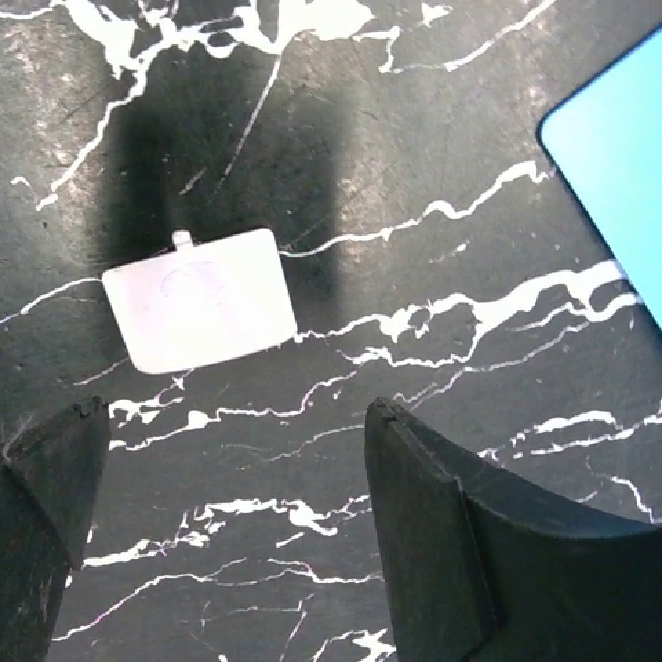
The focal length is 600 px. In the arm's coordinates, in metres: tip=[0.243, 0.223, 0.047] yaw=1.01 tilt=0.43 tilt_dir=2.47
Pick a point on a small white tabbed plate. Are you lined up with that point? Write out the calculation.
Small white tabbed plate: at (199, 299)
Going straight down, the gripper lands at: (229, 349)
Error right in the image ≈ -0.008 m
Error up in the image ≈ 0.016 m
Image right, in the arm's axes = (cos(yaw), sin(yaw)) = (cos(1.01), sin(1.01)) = (0.532, 0.847)
Image up, in the arm's axes = (-sin(yaw), cos(yaw)) = (-0.847, 0.532)
Move = error right · image right + error up · image up = -0.008 · (0.532, 0.847) + 0.016 · (-0.847, 0.532) = (-0.018, 0.002) m
New position = tip + move = (0.243, 0.223) + (-0.018, 0.002) = (0.225, 0.225) m
Length of the move = √((-0.018)² + 0.002²) = 0.018 m
Lined up (within 0.02 m)? 0.018 < 0.02, so yes
